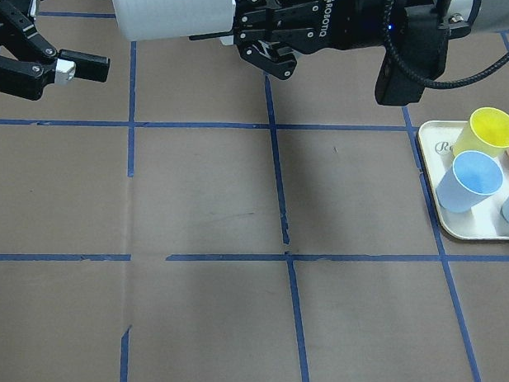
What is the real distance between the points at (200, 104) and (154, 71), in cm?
10.5
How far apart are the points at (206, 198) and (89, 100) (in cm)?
27.2
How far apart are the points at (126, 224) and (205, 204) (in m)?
0.128
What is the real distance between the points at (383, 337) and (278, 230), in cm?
21.0
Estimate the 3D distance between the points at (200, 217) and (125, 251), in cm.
12.6
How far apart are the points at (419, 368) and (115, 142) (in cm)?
56.2
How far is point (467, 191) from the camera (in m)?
0.855
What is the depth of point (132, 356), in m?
0.778
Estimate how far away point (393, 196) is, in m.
0.928
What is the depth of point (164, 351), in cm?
78.6
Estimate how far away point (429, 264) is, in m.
0.868
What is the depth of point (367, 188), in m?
0.931
